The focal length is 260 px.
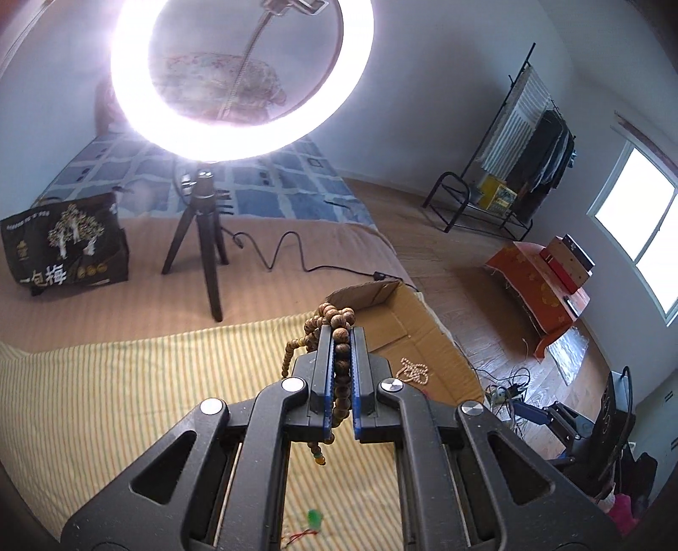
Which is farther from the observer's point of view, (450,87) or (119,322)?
(450,87)

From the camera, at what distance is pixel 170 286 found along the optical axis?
0.345 m

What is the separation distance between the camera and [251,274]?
0.426 m

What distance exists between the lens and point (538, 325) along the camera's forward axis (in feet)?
4.042

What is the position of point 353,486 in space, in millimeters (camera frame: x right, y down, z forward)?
(17, 263, 232)

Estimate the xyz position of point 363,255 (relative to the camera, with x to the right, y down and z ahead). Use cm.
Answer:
(5.3, -2.6, 58.2)

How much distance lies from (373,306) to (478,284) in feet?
4.021

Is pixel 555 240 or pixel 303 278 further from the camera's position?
pixel 555 240

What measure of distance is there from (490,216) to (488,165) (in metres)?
1.083

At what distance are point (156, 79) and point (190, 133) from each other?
0.068m

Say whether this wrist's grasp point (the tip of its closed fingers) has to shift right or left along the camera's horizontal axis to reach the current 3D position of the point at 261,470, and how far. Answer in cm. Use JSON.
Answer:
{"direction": "left", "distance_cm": 1.7}

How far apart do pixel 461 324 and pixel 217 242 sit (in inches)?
42.07

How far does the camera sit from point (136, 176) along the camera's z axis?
495mm

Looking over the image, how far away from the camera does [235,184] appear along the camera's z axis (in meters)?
0.637

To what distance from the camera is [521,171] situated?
1.694 meters

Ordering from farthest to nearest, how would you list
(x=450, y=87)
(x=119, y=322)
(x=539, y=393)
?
(x=450, y=87)
(x=539, y=393)
(x=119, y=322)

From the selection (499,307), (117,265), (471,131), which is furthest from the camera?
(471,131)

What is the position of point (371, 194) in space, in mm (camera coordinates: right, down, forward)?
(222, -505, 1762)

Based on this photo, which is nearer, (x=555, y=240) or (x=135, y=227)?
(x=135, y=227)

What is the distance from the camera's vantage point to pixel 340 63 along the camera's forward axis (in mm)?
207

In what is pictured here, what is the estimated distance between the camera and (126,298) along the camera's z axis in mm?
291

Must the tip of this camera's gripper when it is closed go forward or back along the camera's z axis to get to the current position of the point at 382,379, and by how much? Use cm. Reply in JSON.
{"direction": "back", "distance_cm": 4.6}

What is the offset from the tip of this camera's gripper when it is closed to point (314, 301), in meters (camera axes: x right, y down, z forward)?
(-0.042, 0.022, 0.304)

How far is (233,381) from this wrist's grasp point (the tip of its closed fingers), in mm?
226

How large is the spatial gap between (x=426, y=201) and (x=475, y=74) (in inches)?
45.83

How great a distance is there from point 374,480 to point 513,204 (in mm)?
2539

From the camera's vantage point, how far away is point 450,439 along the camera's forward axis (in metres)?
0.063
